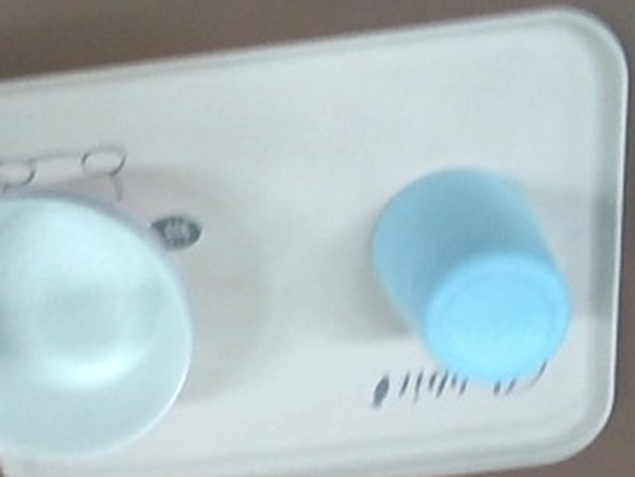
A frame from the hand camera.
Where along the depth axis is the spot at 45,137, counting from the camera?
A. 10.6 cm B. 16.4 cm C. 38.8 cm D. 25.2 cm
C.

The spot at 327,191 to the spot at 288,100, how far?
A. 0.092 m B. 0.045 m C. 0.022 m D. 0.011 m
B.

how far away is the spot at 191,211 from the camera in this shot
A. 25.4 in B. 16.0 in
B.

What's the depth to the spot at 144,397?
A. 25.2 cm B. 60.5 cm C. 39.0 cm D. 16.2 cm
C.

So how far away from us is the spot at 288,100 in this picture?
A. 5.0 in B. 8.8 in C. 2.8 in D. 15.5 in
D.

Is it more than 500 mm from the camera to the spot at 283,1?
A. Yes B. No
B.

